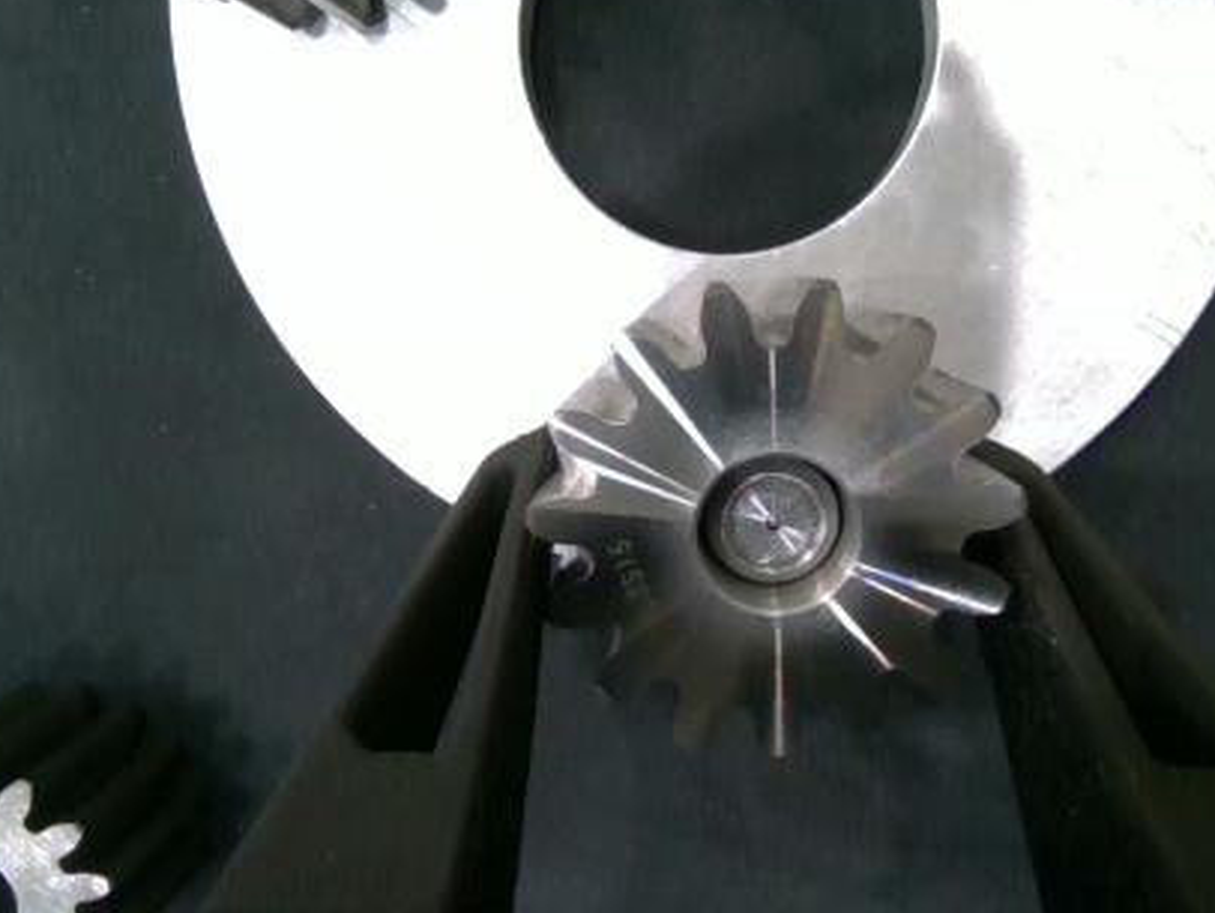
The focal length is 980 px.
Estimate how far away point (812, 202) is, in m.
0.128
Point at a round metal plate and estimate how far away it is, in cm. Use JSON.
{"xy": [450, 285], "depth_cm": 12.7}
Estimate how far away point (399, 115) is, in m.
0.123
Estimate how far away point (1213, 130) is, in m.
0.123
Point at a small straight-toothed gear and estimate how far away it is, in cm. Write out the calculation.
Location: (770, 495)
Edge pixels: (711, 289), (829, 704)
Span in pixels = sqrt((829 - 711)^2 + (704 - 289)^2) = 431 px
Actual span ≈ 4.4 cm
Depth = focal length * actual span / span in pixels = 980 * 4.4 / 431 = 10.0 cm
